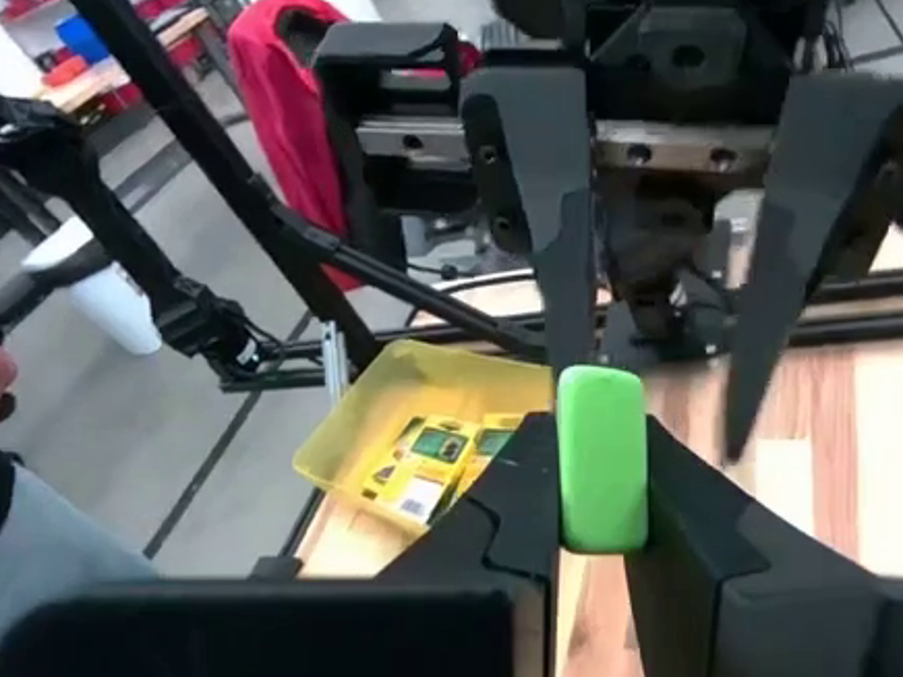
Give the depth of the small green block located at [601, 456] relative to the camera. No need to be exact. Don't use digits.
Eight centimetres

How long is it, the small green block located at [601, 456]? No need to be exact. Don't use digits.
Two centimetres

